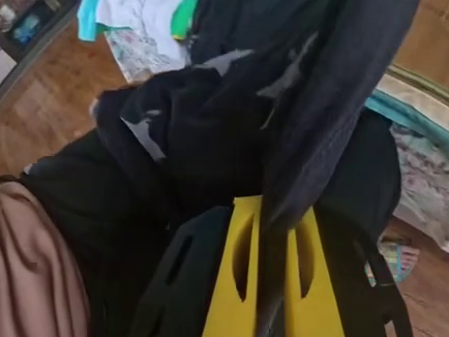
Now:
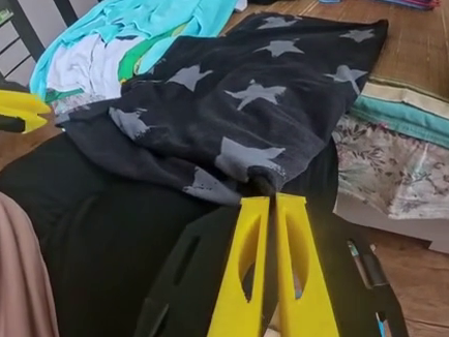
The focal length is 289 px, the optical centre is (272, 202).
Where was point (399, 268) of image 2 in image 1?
[435, 279]
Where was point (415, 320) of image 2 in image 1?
[432, 336]
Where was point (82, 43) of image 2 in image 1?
out of view
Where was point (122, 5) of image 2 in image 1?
out of view
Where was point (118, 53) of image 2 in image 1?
out of view
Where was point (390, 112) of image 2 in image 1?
out of view
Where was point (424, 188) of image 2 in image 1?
out of view
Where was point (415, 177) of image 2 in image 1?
out of view
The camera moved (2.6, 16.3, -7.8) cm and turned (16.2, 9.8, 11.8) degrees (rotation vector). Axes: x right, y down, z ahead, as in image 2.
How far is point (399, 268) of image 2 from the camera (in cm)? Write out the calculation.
In image 1: (435, 279)
Lens distortion: too large to triangulate
Depth ≈ 88.7 cm
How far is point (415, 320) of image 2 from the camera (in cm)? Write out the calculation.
In image 1: (432, 336)
Lens distortion: too large to triangulate
Depth ≈ 78.7 cm
